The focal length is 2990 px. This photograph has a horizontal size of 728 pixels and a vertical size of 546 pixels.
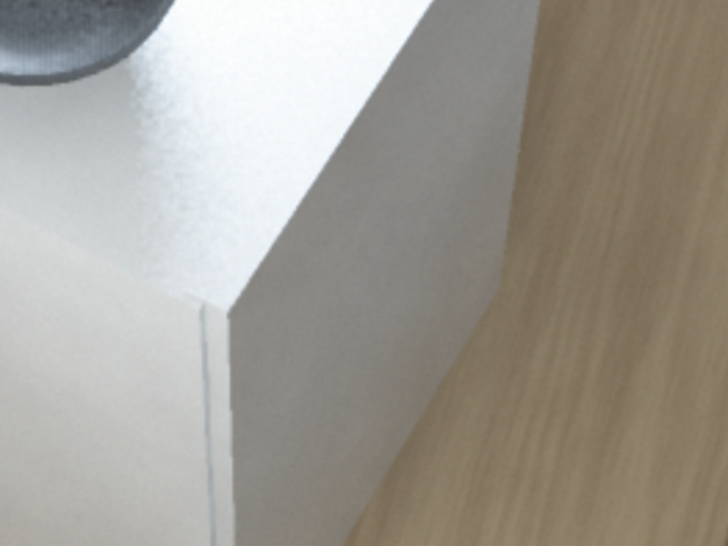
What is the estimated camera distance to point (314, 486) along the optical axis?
46.31 inches

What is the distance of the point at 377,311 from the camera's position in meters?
1.132

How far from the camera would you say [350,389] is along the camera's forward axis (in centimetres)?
115.3

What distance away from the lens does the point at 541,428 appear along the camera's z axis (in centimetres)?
132.0

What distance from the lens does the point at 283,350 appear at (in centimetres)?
101.9

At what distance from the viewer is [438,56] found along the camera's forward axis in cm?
102.7

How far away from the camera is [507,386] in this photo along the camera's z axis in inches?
52.30

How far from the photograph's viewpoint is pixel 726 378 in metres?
1.333
